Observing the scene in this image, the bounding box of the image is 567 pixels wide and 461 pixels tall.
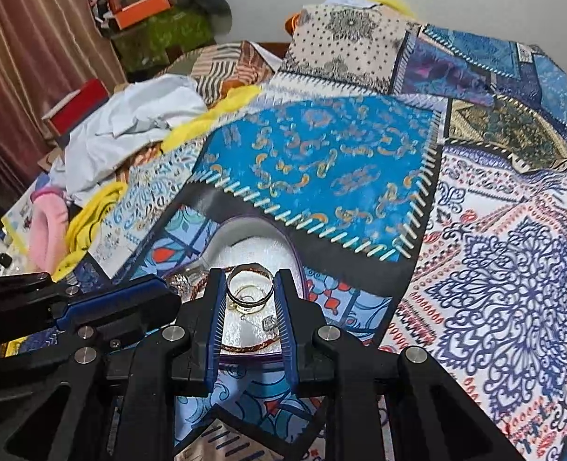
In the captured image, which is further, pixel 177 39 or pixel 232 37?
pixel 232 37

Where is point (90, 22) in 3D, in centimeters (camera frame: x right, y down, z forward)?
(-107.5, -119.7, 104.4)

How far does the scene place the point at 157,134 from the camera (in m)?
0.600

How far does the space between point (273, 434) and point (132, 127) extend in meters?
0.706

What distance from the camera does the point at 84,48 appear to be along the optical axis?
1.108 metres

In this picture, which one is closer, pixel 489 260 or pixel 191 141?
pixel 489 260

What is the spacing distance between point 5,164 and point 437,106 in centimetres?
186.1

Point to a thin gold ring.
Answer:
(247, 300)

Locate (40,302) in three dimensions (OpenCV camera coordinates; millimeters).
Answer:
(-112, 37, 96)

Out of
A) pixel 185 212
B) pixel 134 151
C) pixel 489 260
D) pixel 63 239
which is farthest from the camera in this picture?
pixel 134 151

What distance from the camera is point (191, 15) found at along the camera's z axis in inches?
46.94

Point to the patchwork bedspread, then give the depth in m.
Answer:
(323, 161), 0.260 m

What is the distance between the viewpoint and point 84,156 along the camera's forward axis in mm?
587

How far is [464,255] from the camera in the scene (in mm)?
175

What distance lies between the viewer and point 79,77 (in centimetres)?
118.9

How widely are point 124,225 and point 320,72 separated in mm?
423

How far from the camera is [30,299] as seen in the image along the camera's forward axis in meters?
0.094

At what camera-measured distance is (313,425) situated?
11.7 cm

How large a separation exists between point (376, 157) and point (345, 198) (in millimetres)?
54
